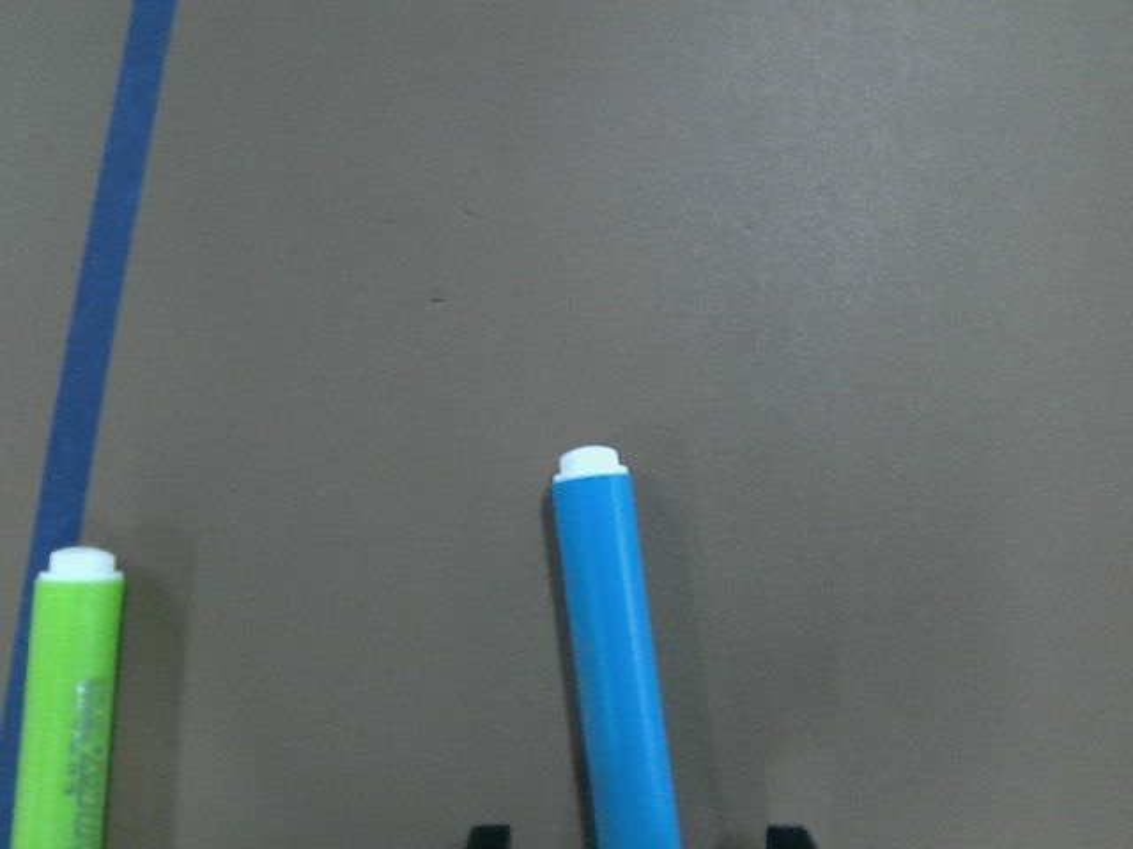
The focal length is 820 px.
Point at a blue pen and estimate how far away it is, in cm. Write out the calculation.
Pixel: (592, 490)
Opposite edges: (574, 655), (651, 644)
Apparent size = sqrt((651 - 574)^2 + (655 - 644)^2) = 78 px
Actual size ≈ 1.5 cm
Distance from the camera = focal length * actual size / apparent size = 820 * 1.5 / 78 = 15.8 cm
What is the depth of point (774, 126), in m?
0.18
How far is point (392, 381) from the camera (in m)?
0.18
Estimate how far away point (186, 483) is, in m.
0.17
